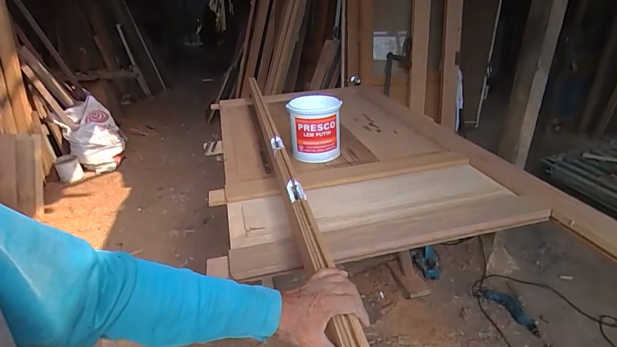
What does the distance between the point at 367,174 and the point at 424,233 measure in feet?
1.088

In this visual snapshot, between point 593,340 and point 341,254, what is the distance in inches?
62.67

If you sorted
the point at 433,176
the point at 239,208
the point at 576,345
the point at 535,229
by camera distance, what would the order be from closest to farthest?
the point at 239,208 → the point at 433,176 → the point at 576,345 → the point at 535,229

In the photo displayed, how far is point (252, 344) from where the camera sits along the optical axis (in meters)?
1.564

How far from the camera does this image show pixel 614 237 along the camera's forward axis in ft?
2.741

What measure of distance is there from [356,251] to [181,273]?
426mm

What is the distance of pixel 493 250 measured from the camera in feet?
6.687

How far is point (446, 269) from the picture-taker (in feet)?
6.259

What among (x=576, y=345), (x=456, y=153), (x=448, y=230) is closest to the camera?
(x=448, y=230)

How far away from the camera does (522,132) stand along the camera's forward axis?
1734mm

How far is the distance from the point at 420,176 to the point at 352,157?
0.261 meters

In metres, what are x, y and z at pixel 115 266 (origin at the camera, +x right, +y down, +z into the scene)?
(-0.217, 0.105, 0.399)

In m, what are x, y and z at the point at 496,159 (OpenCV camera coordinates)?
(0.639, -0.046, 1.206)

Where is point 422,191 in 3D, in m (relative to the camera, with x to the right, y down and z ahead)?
(0.326, 0.050, 1.013)

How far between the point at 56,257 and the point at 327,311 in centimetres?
32.9

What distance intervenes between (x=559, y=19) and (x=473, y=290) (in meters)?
1.353

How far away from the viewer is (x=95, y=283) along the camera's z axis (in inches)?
14.44

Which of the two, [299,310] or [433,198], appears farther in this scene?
[433,198]

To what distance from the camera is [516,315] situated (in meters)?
1.701

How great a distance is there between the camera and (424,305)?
171.0 cm

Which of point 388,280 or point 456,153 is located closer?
point 456,153

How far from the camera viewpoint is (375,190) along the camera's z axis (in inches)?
40.36

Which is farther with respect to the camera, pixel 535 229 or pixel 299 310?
pixel 535 229
